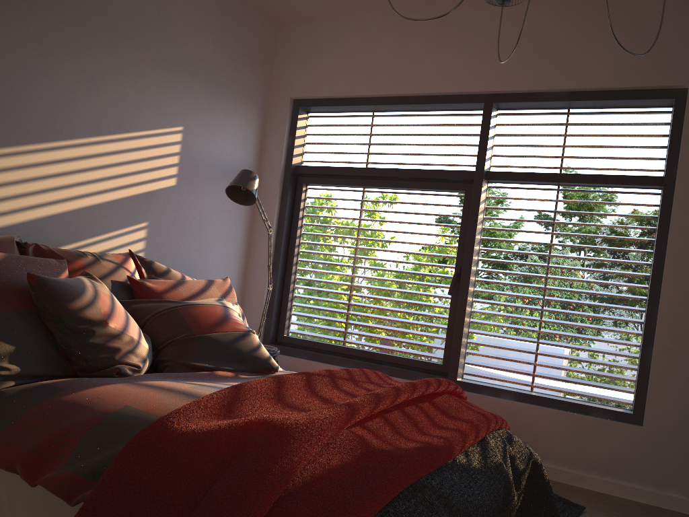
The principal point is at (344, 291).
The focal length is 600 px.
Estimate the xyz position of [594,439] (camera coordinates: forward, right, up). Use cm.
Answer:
(346, 145, -86)

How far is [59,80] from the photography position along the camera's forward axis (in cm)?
300

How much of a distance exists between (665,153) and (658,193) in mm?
238

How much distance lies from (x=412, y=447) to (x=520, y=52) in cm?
289

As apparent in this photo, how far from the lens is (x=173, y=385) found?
85.3 inches

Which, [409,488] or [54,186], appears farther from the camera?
[54,186]

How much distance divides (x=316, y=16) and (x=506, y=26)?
1.39 meters

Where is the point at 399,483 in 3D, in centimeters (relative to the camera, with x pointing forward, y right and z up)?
(159, 15, -51)

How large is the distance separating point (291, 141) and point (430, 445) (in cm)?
316

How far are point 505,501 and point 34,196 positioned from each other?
261 cm

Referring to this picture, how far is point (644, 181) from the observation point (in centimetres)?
351

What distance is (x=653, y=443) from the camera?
3.33 metres

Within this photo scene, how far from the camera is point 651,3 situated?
3.44m

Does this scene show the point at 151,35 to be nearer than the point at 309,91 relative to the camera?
Yes

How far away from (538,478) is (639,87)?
232cm

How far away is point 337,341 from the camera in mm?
4429

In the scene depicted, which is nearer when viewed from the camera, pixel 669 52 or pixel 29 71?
pixel 29 71

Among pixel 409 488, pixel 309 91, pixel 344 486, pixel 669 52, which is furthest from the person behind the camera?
pixel 309 91

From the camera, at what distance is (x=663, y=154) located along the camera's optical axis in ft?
11.6

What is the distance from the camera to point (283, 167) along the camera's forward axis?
454cm

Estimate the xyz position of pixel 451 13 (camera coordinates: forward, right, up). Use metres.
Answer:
(3.97, 0.71, 1.85)

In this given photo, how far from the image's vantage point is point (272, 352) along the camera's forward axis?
13.2 ft

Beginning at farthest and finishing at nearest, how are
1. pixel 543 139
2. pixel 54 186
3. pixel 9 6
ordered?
1. pixel 543 139
2. pixel 54 186
3. pixel 9 6
